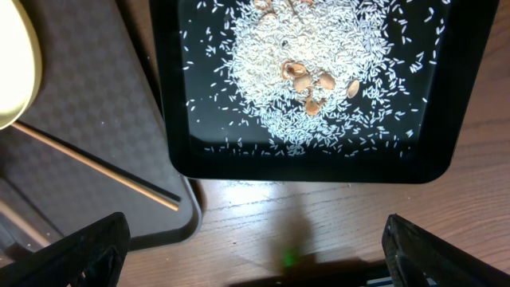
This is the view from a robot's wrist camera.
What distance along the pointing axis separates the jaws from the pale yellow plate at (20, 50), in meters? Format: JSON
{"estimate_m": 0.208}
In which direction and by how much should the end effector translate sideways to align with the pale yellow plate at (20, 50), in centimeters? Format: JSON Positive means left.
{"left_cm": 24.3}
